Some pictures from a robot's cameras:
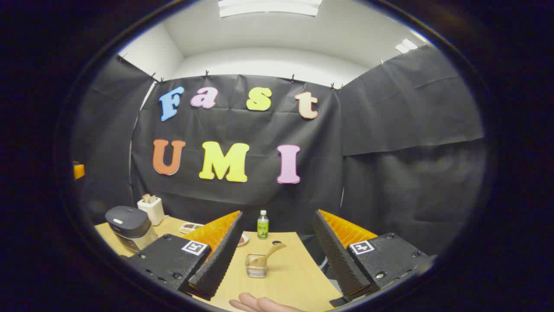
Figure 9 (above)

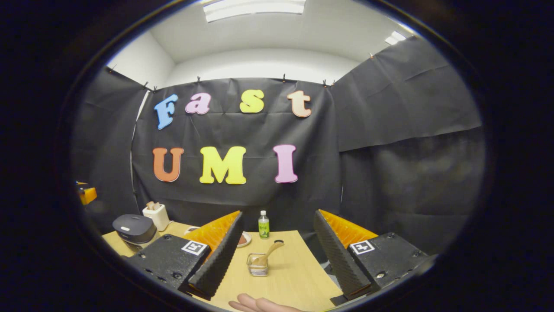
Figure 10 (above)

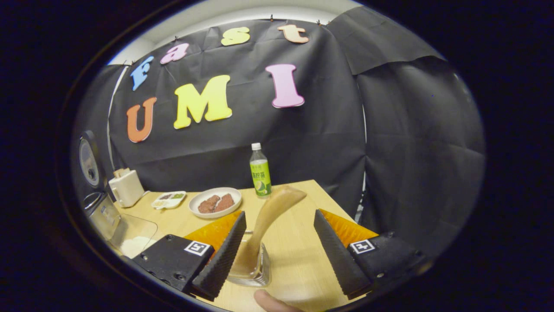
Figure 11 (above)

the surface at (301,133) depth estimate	0.691 meters
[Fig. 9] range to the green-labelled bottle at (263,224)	0.670 meters
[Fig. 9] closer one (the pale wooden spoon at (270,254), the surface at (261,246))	the pale wooden spoon at (270,254)
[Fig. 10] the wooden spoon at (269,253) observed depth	0.408 meters
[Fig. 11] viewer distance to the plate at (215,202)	0.431 meters
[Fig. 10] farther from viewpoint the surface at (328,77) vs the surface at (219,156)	the surface at (328,77)
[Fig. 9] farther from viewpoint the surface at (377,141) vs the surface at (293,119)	the surface at (293,119)
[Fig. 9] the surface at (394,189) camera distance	0.539 meters
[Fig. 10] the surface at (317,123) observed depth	1.037 meters
